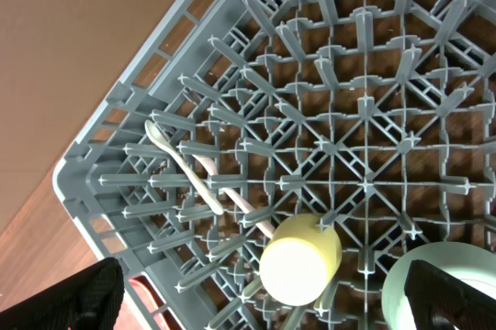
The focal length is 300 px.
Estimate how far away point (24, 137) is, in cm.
44.1
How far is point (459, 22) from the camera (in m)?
0.304
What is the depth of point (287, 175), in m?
0.344
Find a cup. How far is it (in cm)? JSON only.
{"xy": [299, 259], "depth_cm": 24.4}
